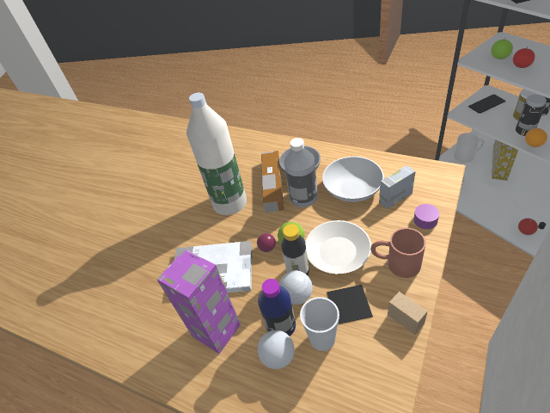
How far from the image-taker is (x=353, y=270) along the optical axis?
0.867m

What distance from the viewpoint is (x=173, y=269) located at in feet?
2.286

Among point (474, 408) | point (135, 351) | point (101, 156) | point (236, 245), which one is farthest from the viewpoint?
point (474, 408)

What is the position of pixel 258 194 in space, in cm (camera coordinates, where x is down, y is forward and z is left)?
(-3.0, 108.3, 4.3)

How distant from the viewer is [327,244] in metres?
0.944

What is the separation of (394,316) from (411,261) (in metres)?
0.109

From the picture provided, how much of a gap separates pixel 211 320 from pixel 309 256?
0.263 m

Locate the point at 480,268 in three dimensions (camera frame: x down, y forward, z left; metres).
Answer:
(0.266, 1.817, -0.878)

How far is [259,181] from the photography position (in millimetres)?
1117

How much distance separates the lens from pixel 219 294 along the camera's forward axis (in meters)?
0.736

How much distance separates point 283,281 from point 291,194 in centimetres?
25.8

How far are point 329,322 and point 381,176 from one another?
392 mm

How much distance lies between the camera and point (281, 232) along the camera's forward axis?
3.041ft

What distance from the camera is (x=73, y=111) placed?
1.479m

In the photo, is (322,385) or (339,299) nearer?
(322,385)

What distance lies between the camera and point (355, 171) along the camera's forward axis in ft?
3.525

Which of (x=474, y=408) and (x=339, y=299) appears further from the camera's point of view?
(x=474, y=408)
